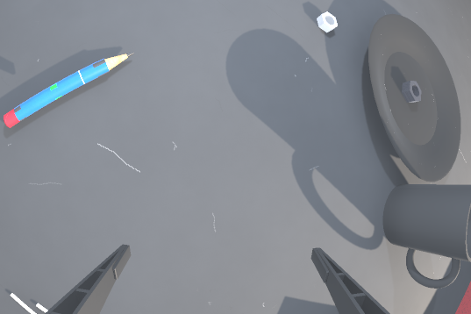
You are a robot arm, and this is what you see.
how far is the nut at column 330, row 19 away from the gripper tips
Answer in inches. 10.4 in
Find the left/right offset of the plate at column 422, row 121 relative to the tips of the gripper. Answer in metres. 0.264 m right
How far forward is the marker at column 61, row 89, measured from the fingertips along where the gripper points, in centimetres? 6.9 cm
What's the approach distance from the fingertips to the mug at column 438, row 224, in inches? 2.5 in
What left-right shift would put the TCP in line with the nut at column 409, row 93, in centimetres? 22.7 cm right
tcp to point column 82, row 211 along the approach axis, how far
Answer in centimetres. 6.0 cm
